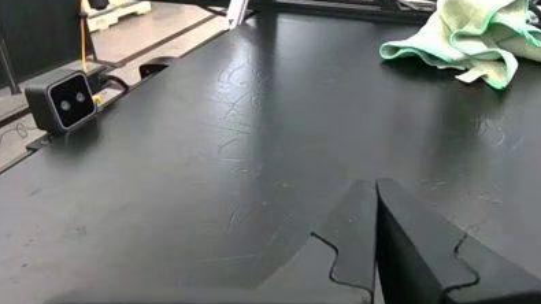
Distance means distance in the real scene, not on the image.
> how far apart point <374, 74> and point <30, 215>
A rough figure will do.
around 36 centimetres
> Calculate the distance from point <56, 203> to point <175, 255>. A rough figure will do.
around 11 centimetres
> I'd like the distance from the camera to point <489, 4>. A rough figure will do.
around 49 centimetres
